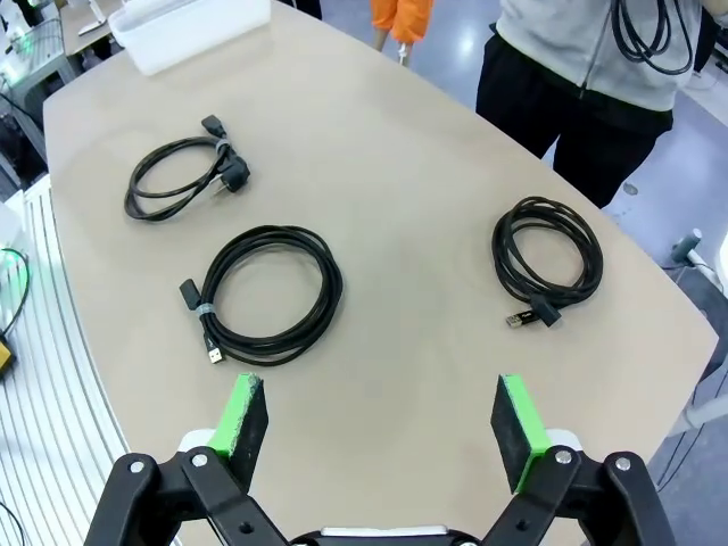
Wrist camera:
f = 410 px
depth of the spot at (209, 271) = 17 inches.
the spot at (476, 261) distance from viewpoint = 17 inches.
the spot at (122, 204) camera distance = 19 inches.
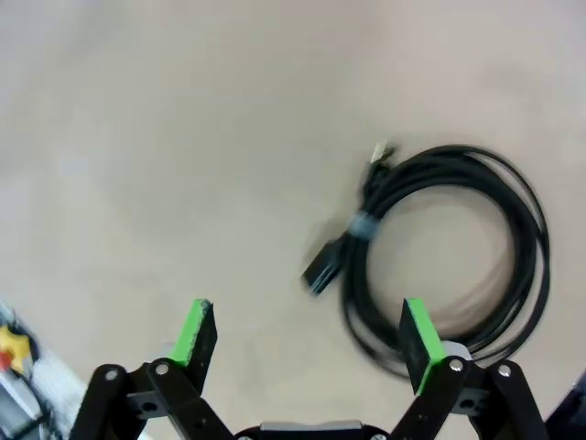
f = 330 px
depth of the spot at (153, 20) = 8 inches.
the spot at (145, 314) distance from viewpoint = 10 inches.
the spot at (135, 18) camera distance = 9 inches.
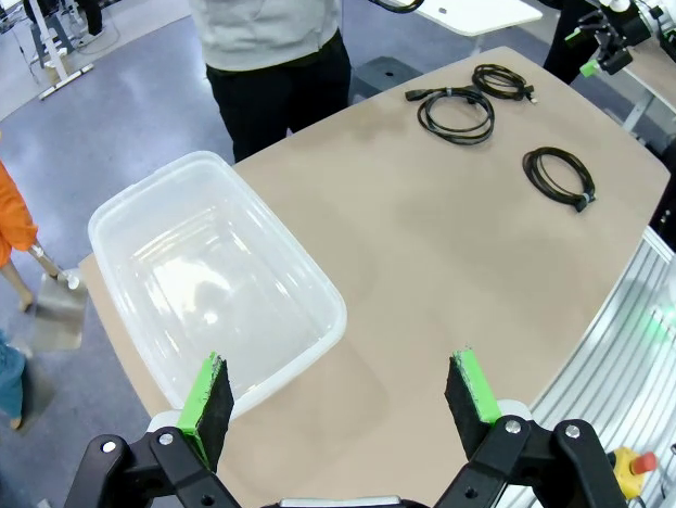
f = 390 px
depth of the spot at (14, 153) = 76 inches.
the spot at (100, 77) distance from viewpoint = 92 inches.
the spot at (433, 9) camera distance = 43 inches.
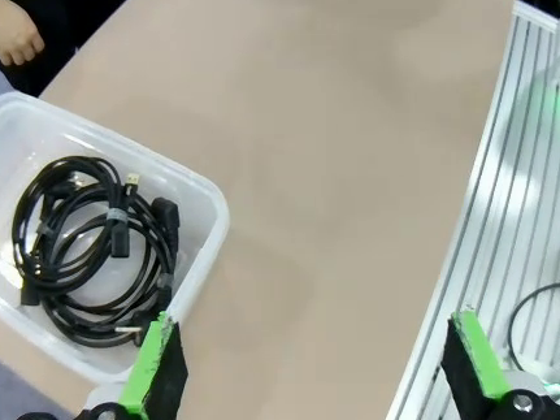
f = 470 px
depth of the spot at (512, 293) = 26 inches.
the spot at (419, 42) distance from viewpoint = 27 inches.
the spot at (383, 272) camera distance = 21 inches.
